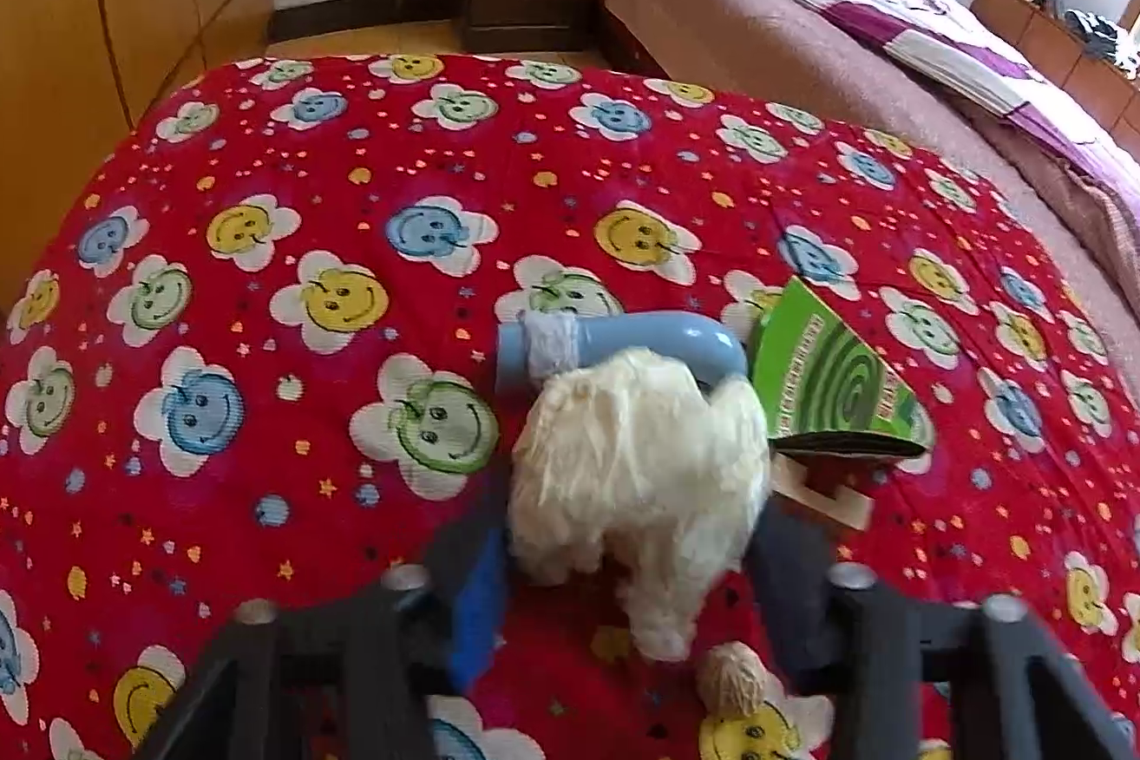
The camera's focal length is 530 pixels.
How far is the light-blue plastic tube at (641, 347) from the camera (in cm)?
14.0
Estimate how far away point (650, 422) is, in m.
0.095
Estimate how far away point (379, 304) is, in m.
0.147
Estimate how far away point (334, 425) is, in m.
0.122
